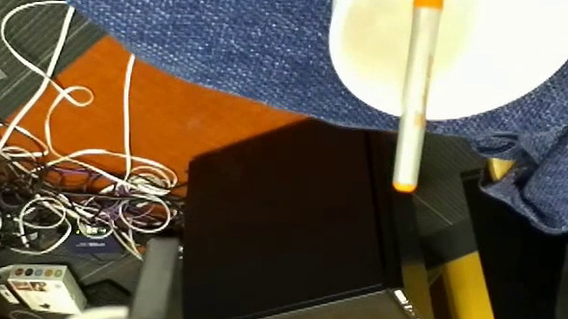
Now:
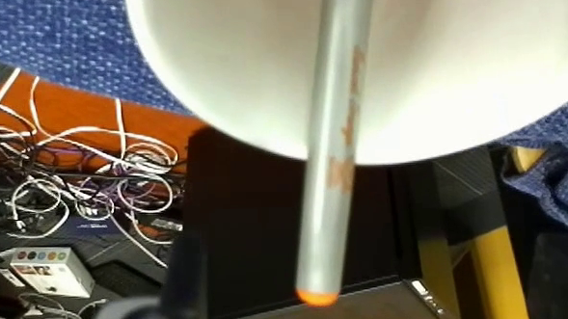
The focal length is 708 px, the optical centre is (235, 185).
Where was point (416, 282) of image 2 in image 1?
[398, 292]
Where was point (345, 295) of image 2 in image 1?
[336, 302]
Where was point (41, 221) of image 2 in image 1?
[43, 238]
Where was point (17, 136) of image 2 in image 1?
[29, 156]
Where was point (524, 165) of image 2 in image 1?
[497, 175]
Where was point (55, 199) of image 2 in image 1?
[59, 217]
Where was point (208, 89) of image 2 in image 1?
[355, 72]
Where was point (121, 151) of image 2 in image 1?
[125, 173]
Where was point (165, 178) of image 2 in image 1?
[164, 200]
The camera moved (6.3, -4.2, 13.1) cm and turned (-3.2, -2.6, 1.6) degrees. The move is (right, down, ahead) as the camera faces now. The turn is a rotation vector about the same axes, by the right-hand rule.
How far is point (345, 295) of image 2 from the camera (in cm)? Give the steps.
Same point in image 1: (336, 302)
Lens distortion: small
Corrected for the turn = (336, 302) rotated by (3.2, 2.6, -1.6) degrees = (371, 259)
Parallax in y = 259 - 295 = -36 px
Pixels from centre = 259 - 185 = 74 px
Depth = (focal length * move down - pixels from centre * move ahead) / parallax = (708 * (-4.2) - 74 * 13.1) / (-36) = (-2973.6 - 969.4) / (-36) = -3943 / (-36) = 109.5 cm
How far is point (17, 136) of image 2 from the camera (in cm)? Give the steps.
Same point in image 1: (29, 156)
Lens distortion: small
Corrected for the turn = (29, 156) rotated by (3.2, 2.6, -1.6) degrees = (61, 122)
Parallax in x = 61 - 17 = 44 px
Pixels from centre = 61 - 235 = -174 px
Depth = (focal length * move right - pixels from centre * move ahead) / parallax = (708 * 6.3 - (-174) * 13.1) / 44 = (4460.4 - (-2279.4)) / 44 = 6739.8 / 44 = 153.2 cm
